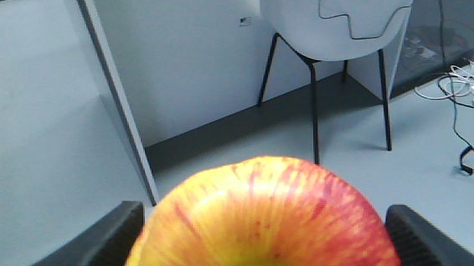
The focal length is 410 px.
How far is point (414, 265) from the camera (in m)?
0.093
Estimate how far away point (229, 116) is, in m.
1.934
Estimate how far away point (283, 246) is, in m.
0.092
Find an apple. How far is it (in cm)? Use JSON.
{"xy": [263, 251], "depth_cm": 9.2}
